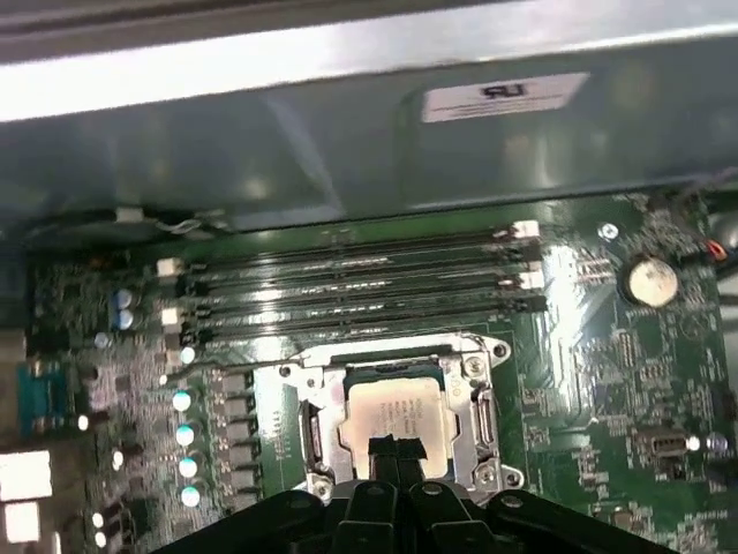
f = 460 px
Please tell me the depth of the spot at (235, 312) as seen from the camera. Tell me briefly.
0.204m.
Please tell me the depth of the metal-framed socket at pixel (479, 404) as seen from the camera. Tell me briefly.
0.195m.
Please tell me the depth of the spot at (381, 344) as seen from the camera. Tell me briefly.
0.201m.
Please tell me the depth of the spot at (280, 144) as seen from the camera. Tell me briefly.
0.111m.
